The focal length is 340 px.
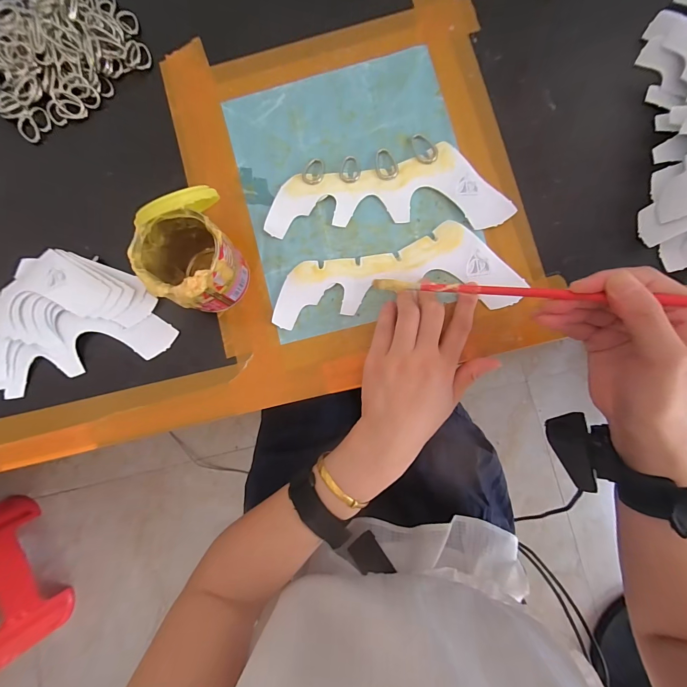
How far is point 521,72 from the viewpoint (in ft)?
1.06

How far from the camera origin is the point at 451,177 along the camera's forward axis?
30.9cm

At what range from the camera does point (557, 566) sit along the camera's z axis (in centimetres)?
92.5

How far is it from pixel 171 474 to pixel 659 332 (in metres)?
1.13

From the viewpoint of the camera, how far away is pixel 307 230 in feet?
1.03

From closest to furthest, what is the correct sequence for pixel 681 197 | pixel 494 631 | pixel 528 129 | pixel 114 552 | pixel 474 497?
pixel 494 631 < pixel 681 197 < pixel 528 129 < pixel 474 497 < pixel 114 552

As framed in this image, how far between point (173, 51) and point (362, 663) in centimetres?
55.4

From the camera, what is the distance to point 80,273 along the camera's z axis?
29.2cm

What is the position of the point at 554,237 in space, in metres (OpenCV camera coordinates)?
(0.190, -0.096, 0.303)

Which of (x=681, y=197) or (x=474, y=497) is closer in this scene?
(x=681, y=197)

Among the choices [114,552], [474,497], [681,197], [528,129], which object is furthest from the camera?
[114,552]

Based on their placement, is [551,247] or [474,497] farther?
[474,497]

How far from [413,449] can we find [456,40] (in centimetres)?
39.1

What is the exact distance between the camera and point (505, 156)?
1.027 ft

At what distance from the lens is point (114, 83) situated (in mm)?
335

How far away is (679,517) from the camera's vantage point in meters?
0.22

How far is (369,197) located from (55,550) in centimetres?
130.7

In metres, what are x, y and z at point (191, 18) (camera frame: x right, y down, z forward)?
(-0.156, -0.334, 0.345)

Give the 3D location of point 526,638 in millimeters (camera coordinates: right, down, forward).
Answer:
(137, 221, 251)

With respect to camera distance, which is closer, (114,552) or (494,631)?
(494,631)

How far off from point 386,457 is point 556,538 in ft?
3.20

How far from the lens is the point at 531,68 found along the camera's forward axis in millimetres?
323

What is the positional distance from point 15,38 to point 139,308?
307 mm
